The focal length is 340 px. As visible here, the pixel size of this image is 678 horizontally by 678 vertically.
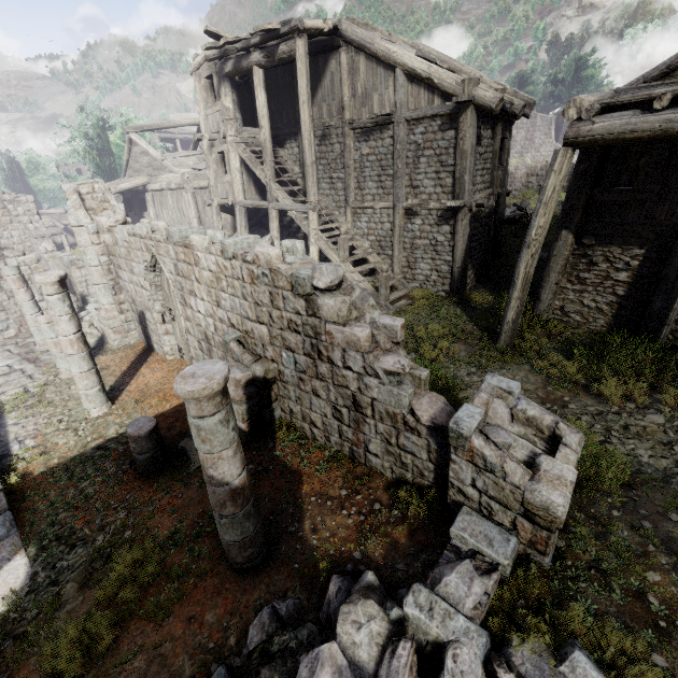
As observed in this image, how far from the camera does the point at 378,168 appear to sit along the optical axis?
13.3 m

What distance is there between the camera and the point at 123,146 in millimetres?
30788

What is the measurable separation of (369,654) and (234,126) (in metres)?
17.2

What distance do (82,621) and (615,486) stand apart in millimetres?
7689

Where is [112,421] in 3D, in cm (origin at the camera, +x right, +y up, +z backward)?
(-589, -214, -893)

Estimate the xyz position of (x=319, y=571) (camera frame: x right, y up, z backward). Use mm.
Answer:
(-270, -3163, -4670)

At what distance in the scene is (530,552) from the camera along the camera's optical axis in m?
4.36

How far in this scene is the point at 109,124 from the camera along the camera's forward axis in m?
30.1

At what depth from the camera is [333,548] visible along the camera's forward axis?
4.99 m

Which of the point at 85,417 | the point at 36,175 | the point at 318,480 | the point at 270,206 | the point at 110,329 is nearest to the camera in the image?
the point at 318,480

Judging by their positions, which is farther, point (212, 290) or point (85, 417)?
point (85, 417)

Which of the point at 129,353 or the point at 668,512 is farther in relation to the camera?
the point at 129,353

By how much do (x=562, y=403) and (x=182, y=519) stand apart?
783 centimetres

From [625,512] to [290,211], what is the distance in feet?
43.9

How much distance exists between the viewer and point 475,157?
11.6m

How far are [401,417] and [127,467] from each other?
19.9 feet

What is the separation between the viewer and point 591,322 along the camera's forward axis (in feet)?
31.8

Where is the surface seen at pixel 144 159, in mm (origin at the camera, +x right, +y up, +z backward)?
(-12120, 11171, -21450)

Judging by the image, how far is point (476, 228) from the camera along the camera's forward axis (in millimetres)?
12963

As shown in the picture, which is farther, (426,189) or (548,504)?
(426,189)

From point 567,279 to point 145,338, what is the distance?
557 inches

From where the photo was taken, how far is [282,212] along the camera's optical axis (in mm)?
17384

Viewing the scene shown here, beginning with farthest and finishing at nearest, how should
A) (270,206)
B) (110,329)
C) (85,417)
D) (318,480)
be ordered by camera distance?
(270,206) > (110,329) > (85,417) > (318,480)
